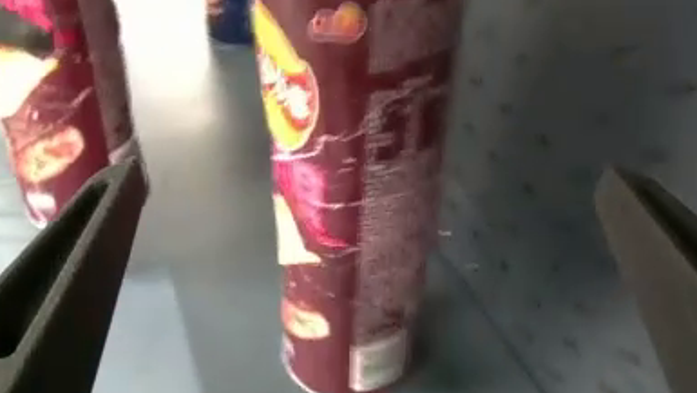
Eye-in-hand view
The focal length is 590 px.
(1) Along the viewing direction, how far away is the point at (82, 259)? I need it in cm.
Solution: 9.1 cm
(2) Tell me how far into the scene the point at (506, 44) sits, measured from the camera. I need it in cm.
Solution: 26.2 cm
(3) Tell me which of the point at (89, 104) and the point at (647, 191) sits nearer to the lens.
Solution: the point at (647, 191)
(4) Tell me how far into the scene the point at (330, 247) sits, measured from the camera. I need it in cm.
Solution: 21.6 cm
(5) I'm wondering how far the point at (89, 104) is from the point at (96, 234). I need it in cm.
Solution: 19.8 cm
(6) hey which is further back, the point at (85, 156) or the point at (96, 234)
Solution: the point at (85, 156)
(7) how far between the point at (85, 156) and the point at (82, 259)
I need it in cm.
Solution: 21.4 cm
